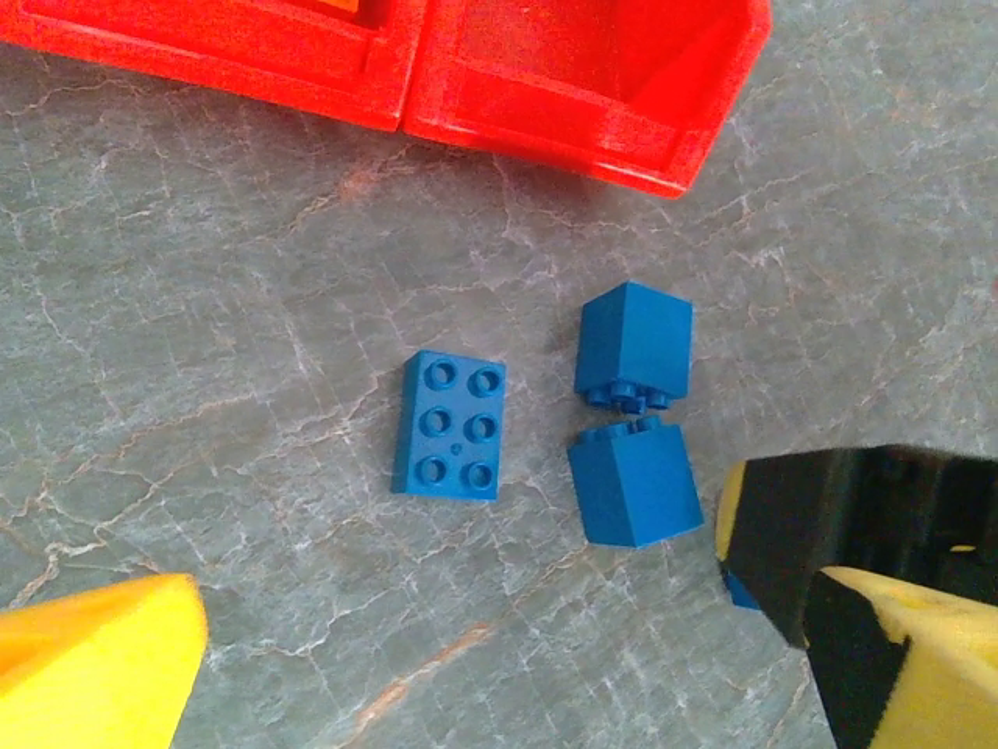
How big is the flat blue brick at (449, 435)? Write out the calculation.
True size ≈ 4.7 cm
Edges: (444, 496), (457, 357)
Size in the image = √((457 − 444)² + (496 − 357)²) = 140 px
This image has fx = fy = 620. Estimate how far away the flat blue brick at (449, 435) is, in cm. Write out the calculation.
Depth = focal length × true size ÷ size in the image = 620 × 4.7 ÷ 140 = 20.8 cm
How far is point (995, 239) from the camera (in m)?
0.399
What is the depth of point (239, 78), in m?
0.186
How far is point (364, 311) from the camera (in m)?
0.221
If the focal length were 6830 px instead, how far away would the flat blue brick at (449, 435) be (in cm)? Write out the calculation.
Depth = focal length × true size ÷ size in the image = 6830 × 4.7 ÷ 140 = 229.3 cm
